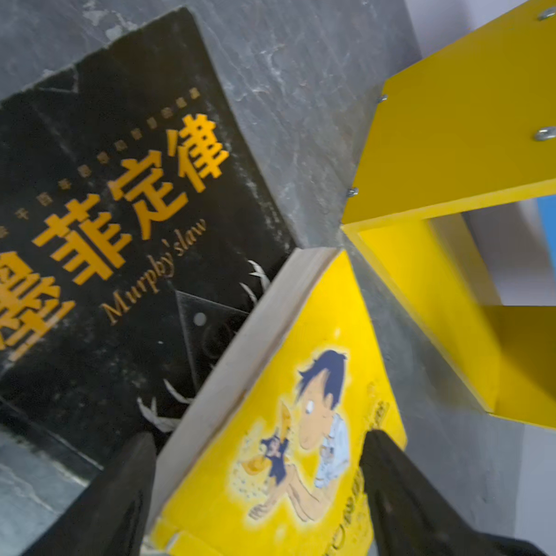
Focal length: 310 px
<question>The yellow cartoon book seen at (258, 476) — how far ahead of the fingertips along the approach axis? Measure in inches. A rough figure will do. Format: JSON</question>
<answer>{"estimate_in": 1}</answer>
